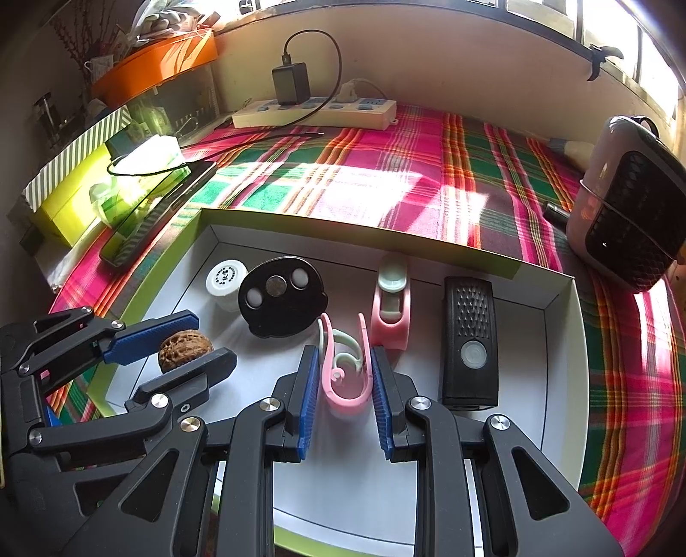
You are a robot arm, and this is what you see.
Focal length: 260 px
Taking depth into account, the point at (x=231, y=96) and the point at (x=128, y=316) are 52.6cm apart.
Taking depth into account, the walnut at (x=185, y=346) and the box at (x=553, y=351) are 19.7cm apart.
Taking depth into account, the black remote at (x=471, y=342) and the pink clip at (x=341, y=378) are 6.0cm apart.
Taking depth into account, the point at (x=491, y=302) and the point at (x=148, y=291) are 19.3cm apart.
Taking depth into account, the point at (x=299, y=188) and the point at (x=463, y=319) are 17.5cm apart.
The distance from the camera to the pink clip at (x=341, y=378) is 11.1cm.
